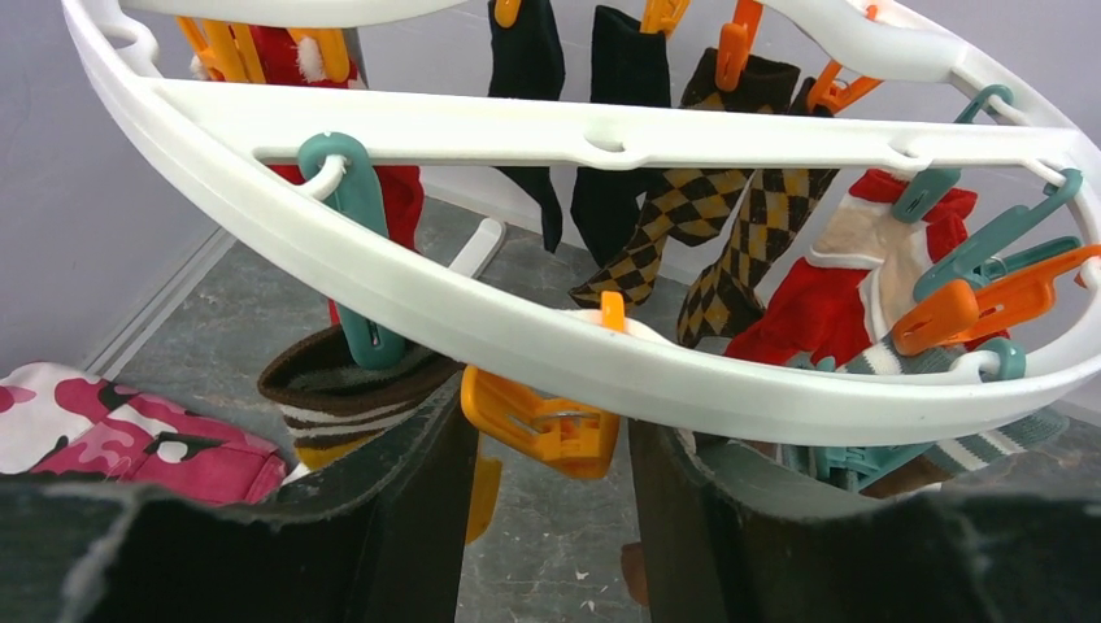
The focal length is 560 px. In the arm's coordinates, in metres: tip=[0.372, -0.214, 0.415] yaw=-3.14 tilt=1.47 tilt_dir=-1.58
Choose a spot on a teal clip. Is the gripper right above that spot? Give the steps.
Teal clip: at (322, 143)
Going straight down, the gripper lands at: (505, 591)
Offset right in the image: about -0.052 m
Offset up in the image: about 0.025 m
Image right, in the arm's axes = (cos(yaw), sin(yaw)) = (cos(-3.14), sin(-3.14)) = (-1.000, -0.002)
Image up, in the arm's axes = (-sin(yaw), cos(yaw)) = (0.002, -1.000)
Move = offset right * image right + offset up * image up = -0.052 * (-1.000, -0.002) + 0.025 * (0.002, -1.000) = (0.052, -0.025) m
Target = tip + move = (0.372, -0.214) + (0.052, -0.025) = (0.424, -0.239) m
Distance to move = sqrt(0.052^2 + (-0.025)^2) = 0.058 m
Lined up (within 0.02 m)? 0.058 >= 0.02, so no
